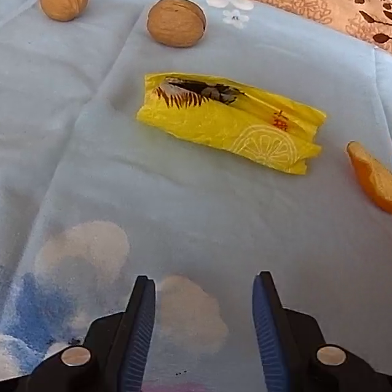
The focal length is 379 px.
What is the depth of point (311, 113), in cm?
18.2
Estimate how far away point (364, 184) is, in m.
0.195
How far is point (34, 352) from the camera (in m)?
0.108
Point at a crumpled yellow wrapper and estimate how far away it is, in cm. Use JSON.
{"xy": [233, 129], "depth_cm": 17.5}
